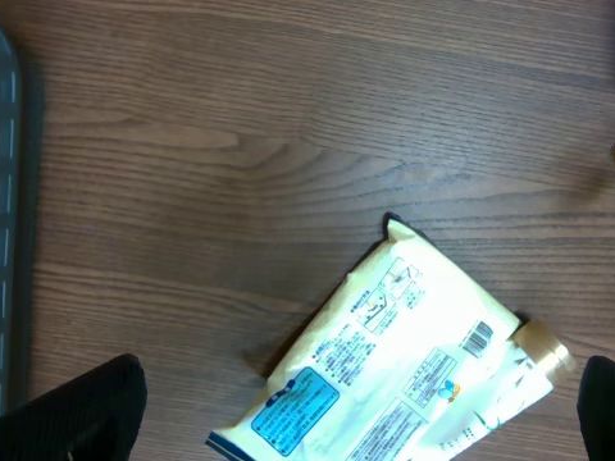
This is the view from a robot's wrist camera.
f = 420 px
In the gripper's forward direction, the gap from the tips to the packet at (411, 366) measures 16.2 centimetres.
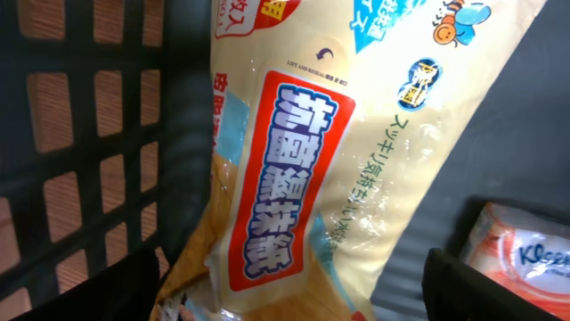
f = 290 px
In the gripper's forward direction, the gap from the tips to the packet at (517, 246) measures 3.0 centimetres.
